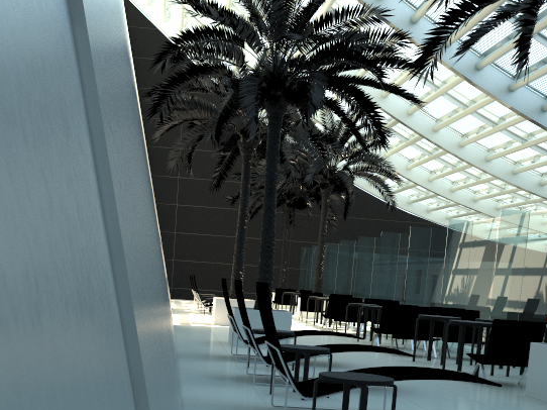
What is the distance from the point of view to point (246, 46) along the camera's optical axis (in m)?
34.3

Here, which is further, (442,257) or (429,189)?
(429,189)

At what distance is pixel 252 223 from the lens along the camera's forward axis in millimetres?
40511

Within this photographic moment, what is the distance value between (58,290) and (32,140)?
101 mm

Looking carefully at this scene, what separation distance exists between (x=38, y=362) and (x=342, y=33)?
1475 centimetres

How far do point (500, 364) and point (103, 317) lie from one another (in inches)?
441

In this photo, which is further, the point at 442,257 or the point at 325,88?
the point at 442,257

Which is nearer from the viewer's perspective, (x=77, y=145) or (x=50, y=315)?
(x=50, y=315)

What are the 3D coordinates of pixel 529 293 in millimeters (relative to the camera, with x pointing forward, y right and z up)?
(15252, 4341, -1512)

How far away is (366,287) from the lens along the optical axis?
2683cm

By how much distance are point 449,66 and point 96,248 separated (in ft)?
72.8

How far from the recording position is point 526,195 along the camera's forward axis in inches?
1296

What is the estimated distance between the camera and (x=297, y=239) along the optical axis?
134 ft

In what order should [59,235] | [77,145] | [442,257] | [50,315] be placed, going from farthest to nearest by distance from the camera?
[442,257], [77,145], [59,235], [50,315]

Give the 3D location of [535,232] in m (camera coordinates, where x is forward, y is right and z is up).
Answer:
(15.36, 4.41, -0.50)

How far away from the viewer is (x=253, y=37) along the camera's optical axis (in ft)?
49.7

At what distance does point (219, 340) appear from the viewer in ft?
52.5

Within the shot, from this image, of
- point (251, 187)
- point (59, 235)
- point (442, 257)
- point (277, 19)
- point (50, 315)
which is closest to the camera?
point (50, 315)

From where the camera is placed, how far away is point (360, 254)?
26878 mm

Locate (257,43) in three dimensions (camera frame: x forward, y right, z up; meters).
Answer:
(15.19, -0.28, 2.56)

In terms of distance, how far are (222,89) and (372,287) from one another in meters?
7.99

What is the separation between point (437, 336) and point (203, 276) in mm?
23597

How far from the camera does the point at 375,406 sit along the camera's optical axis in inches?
339
